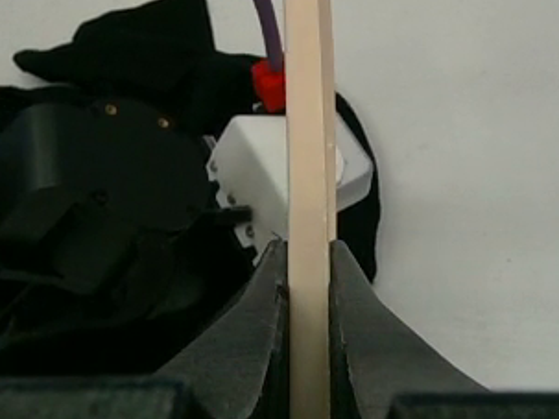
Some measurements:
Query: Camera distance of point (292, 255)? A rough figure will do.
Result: Approximately 12cm
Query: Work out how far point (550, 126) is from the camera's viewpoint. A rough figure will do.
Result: Approximately 50cm
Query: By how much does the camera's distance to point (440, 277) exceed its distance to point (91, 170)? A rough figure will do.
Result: Approximately 22cm
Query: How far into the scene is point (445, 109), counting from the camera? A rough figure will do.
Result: Approximately 53cm
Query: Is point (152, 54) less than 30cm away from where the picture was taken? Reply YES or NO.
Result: NO
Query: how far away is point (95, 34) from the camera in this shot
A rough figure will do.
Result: Approximately 61cm
